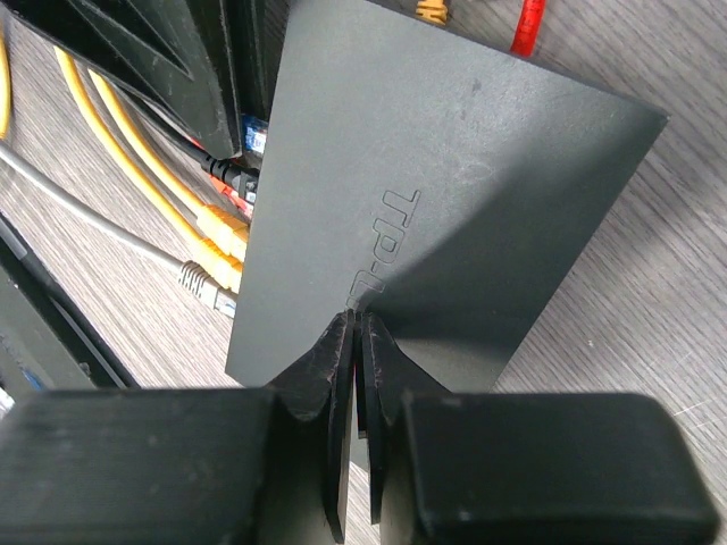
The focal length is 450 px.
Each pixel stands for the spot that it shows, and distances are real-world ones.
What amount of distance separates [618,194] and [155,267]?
0.220 meters

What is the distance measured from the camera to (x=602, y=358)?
15.2 cm

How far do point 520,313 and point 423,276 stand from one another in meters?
0.030

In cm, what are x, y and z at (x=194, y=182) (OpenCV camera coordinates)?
(-8.0, -4.2, 20.8)

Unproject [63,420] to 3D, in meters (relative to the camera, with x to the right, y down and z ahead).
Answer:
(-0.023, 0.011, 0.033)

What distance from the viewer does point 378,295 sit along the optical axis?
0.145 metres

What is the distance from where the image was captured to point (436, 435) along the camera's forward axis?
0.035 m

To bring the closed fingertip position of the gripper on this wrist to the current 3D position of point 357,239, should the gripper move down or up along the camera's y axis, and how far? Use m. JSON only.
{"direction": "up", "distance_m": 0.028}

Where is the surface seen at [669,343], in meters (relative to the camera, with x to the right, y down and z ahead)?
(0.098, 0.023, 0.141)

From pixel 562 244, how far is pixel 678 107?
54 mm

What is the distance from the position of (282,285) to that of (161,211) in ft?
0.330

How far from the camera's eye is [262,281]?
0.547 ft

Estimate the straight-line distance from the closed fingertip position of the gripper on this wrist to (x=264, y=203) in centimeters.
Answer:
5.2

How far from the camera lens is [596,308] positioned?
148 mm

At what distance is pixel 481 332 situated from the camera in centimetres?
13.3

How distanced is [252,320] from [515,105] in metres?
0.124

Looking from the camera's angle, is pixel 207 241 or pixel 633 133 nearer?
pixel 633 133

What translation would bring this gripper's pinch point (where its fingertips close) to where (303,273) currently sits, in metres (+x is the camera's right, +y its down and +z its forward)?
(-0.019, -0.018, 0.007)

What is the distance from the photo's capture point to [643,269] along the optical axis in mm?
138

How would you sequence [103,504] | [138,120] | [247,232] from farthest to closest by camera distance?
[138,120], [247,232], [103,504]

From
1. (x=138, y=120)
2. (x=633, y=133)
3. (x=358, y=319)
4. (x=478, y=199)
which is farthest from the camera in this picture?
(x=138, y=120)

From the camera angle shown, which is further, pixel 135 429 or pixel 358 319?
pixel 358 319

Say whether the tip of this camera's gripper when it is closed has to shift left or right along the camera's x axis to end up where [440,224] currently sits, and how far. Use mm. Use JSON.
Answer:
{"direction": "right", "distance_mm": 24}

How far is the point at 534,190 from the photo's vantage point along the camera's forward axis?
0.366 ft

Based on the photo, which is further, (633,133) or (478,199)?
(478,199)

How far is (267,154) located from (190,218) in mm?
90

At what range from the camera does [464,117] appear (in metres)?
0.112
